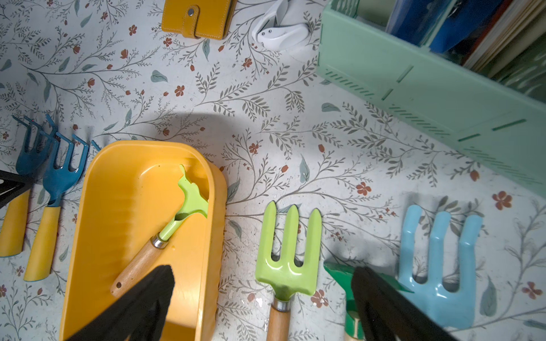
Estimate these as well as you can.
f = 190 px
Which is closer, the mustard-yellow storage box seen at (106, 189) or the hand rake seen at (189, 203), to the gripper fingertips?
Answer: the hand rake
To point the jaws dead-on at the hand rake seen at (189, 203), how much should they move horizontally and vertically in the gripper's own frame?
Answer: left: 103 mm; down: 67 mm
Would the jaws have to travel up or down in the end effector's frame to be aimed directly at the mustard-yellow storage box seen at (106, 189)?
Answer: down
